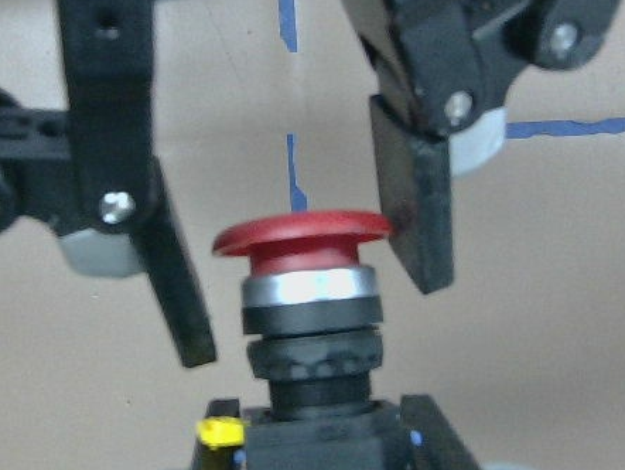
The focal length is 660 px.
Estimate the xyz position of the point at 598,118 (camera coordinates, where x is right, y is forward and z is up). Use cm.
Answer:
(17.7, 41.4, 7.2)

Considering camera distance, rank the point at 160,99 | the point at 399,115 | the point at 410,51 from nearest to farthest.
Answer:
the point at 410,51 → the point at 399,115 → the point at 160,99

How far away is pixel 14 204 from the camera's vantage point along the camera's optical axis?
0.10 m

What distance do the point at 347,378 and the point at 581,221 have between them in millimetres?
324

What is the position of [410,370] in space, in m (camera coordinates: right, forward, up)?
(0.059, 0.407, -0.081)

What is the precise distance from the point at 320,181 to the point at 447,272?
0.900 ft

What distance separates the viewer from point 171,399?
398 mm

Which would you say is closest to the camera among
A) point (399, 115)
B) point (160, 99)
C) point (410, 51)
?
point (410, 51)

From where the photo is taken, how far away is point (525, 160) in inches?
16.20

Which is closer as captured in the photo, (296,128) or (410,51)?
(410,51)

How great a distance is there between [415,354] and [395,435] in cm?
28.4

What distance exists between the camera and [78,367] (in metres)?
0.40

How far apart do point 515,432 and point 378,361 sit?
1.013 ft

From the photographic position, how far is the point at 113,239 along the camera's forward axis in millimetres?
109

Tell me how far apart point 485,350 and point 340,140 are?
0.15 m

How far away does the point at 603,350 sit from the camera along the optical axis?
16.28 inches

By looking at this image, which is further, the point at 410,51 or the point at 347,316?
the point at 347,316

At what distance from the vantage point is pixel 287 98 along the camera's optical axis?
0.40 meters

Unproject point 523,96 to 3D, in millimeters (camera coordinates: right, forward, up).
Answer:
(131, 412, 86)

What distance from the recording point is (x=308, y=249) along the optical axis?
136 millimetres

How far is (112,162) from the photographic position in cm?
9.6

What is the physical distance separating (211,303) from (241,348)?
0.03m

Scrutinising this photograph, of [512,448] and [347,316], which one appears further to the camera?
[512,448]
